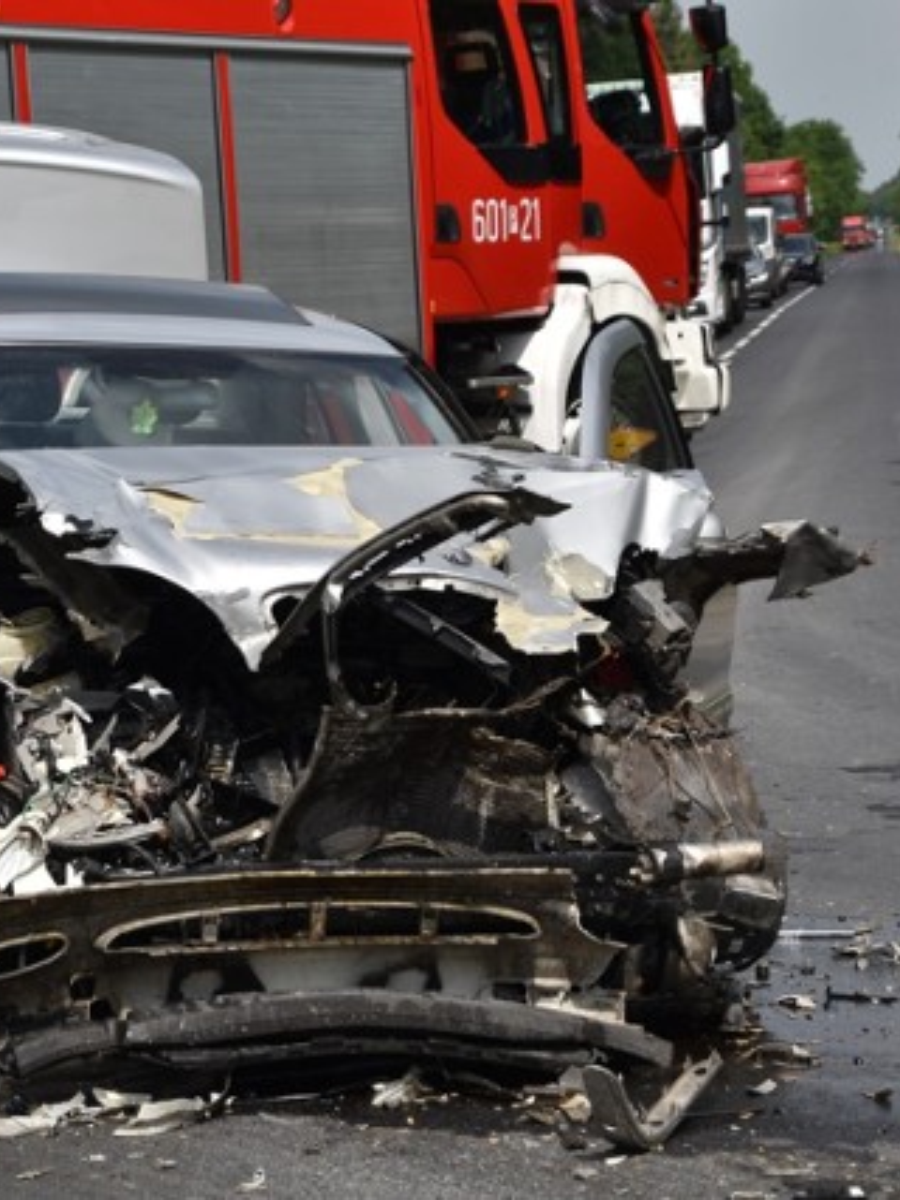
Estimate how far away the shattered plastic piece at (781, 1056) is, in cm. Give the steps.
Endpoints: (748, 1049), (817, 1061)
Real span ~ 14.3 cm
Span in the image = sqrt((817 - 748)**2 + (1061 - 1049)**2) = 70 px
Focal length ~ 5040 px
Depth = focal length * real span / span in the image = 5040 * 14.3 / 70 = 1029.6 cm
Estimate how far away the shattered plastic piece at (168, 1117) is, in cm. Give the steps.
Endpoints: (117, 1127), (211, 1115)
Real span ~ 18.1 cm
Span in the image = sqrt((211 - 117)**2 + (1127 - 1115)**2) = 95 px
Depth = focal length * real span / span in the image = 5040 * 18.1 / 95 = 960.3 cm
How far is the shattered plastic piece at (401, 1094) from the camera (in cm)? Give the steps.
Endpoints: (370, 1107), (431, 1086)
Real span ~ 12.3 cm
Span in the image = sqrt((431 - 370)**2 + (1107 - 1086)**2) = 65 px
Depth = focal length * real span / span in the image = 5040 * 12.3 / 65 = 953.7 cm
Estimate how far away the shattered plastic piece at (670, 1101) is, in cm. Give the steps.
Endpoints: (581, 1080), (723, 1065)
Real span ~ 25.5 cm
Span in the image = sqrt((723 - 581)**2 + (1080 - 1065)**2) = 143 px
Depth = focal length * real span / span in the image = 5040 * 25.5 / 143 = 898.7 cm
